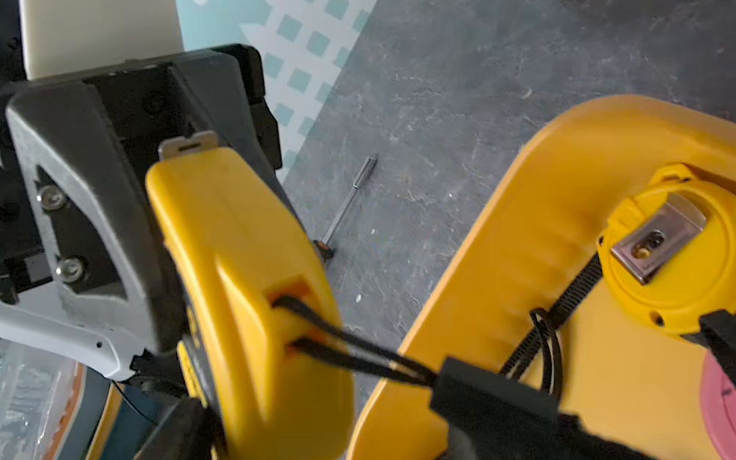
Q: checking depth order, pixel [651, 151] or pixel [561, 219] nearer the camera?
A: Pixel [651, 151]
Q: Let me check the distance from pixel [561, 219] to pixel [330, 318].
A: Roughly 0.192 m
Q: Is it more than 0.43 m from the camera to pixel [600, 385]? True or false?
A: False
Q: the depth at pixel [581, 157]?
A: Roughly 0.228 m
